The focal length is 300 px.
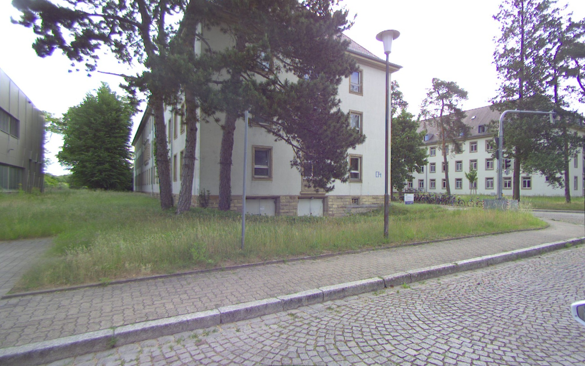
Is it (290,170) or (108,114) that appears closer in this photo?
(290,170)

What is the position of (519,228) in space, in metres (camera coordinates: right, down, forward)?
(8.19, 1.51, 10.94)

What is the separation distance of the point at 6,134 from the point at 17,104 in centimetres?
414

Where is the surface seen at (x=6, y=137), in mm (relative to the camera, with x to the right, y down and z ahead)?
(-23605, -3751, 24598)

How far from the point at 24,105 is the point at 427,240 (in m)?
37.8

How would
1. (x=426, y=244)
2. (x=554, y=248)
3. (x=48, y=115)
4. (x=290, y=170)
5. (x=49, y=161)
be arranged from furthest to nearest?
(x=49, y=161), (x=48, y=115), (x=290, y=170), (x=554, y=248), (x=426, y=244)

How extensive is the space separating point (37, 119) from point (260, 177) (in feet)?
102

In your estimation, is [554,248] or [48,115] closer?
[554,248]

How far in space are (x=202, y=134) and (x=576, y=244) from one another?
17.5m

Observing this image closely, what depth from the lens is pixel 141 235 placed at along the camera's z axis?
23.7 ft

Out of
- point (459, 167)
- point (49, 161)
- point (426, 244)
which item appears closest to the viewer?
point (426, 244)

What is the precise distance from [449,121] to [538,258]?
54.2m

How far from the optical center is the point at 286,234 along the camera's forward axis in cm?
753

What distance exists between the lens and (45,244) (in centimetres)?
662

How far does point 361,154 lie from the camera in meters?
25.0

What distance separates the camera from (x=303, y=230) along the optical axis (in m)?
7.47

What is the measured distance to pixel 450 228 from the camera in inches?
387

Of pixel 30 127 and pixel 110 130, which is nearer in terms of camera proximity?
pixel 30 127

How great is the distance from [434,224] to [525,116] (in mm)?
28150

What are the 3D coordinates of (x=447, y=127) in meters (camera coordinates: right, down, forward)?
(27.95, -10.13, 55.05)

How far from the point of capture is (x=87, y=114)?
4255 cm

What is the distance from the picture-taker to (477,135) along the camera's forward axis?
58672 mm

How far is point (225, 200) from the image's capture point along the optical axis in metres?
15.2
